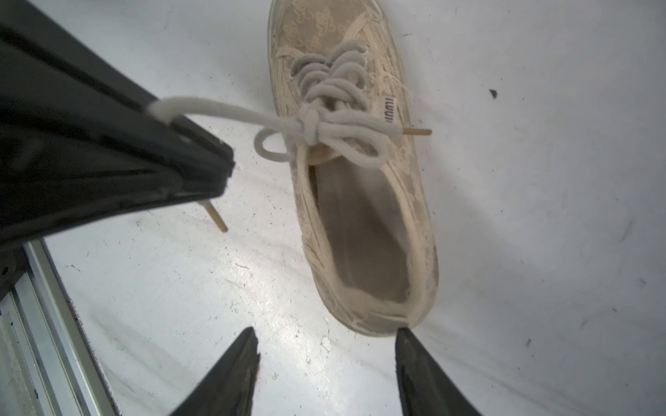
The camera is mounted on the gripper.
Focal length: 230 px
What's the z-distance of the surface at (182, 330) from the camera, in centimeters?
20.0 centimeters

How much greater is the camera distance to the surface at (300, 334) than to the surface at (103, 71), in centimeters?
11.6 centimeters

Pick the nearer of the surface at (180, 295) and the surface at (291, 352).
the surface at (291, 352)

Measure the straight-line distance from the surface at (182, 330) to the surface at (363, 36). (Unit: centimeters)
25.6 centimeters

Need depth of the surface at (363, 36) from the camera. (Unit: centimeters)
15.5 centimeters

